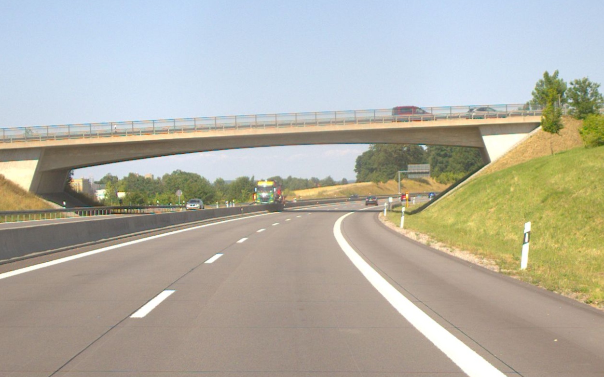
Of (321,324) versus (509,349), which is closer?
(509,349)

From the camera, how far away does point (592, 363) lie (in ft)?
49.8

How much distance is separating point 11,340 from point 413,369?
468 cm

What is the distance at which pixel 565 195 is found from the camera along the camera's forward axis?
7232cm

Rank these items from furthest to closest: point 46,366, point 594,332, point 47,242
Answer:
point 47,242
point 594,332
point 46,366

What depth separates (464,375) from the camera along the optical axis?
45.9 feet

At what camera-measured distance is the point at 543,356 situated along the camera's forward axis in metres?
15.7

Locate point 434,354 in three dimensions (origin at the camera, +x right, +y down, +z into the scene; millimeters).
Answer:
(1283, 1598, 15980)

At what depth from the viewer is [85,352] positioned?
1588cm

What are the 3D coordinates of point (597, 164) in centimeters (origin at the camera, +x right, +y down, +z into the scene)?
(1417, -117, 7947)

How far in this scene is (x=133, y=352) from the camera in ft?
51.8

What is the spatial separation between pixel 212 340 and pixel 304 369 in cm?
304

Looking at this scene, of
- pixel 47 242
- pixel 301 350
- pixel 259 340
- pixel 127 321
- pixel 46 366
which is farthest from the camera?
pixel 47 242

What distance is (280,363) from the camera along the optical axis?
48.9 ft

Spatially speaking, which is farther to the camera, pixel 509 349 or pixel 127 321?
pixel 127 321

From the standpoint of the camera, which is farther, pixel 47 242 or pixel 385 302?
pixel 47 242

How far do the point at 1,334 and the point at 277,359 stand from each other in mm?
3815

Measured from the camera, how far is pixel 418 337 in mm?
17710

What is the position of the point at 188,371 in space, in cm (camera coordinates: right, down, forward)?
(-97, 156, 1417)

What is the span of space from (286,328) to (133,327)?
1.75 m

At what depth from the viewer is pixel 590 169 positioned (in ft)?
255

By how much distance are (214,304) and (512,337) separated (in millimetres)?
6293

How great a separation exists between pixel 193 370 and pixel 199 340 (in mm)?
3035
